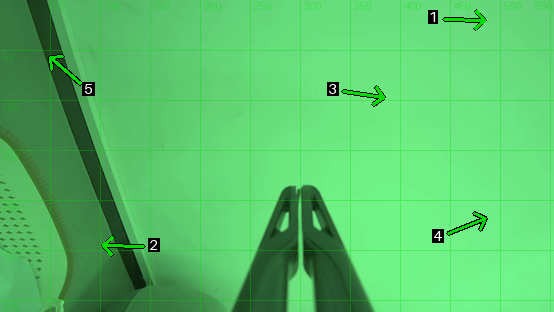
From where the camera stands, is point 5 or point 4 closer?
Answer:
point 5
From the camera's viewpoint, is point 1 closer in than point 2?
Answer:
yes
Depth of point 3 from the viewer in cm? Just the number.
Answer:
57.2
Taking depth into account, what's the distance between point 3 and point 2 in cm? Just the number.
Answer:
78.5
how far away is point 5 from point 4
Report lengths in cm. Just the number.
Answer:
106.3
